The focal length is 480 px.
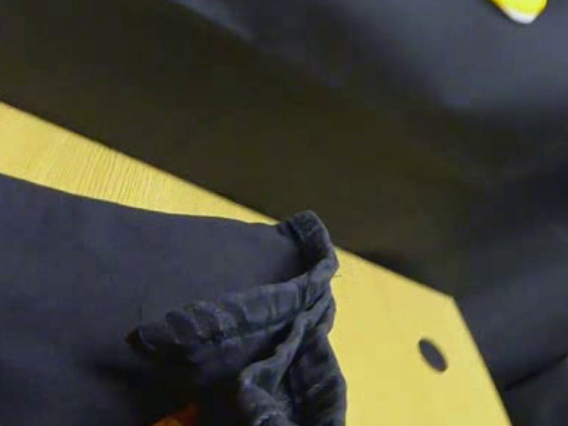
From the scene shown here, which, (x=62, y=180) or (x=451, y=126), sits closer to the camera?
(x=62, y=180)

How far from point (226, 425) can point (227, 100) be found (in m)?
0.327

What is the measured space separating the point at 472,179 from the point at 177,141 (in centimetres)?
31.1

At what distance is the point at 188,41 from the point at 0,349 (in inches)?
11.33

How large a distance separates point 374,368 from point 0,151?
39.9 cm

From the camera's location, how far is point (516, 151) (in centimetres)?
46.1

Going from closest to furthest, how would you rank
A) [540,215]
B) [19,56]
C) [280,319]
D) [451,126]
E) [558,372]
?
[280,319] → [19,56] → [451,126] → [540,215] → [558,372]

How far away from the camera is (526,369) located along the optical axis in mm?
854

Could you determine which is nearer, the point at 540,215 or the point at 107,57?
the point at 107,57

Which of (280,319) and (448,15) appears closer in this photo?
(280,319)

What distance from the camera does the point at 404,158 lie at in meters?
0.452

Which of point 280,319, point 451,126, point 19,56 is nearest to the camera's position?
point 280,319

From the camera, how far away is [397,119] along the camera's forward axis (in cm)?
41.6

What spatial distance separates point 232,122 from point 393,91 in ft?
0.479

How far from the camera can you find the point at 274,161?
44.4 centimetres

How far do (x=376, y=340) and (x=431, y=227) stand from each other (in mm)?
167

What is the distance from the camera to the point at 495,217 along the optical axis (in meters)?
0.531

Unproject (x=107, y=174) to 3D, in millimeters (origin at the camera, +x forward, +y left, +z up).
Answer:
(390, 154, 39)

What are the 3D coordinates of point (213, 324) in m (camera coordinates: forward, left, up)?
(0.124, 0.019, -0.035)

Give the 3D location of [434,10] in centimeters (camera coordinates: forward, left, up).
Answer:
(34.3, -12.8, 18.9)

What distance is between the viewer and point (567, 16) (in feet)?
1.157

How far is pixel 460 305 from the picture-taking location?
659 millimetres

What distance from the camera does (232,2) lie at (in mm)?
320
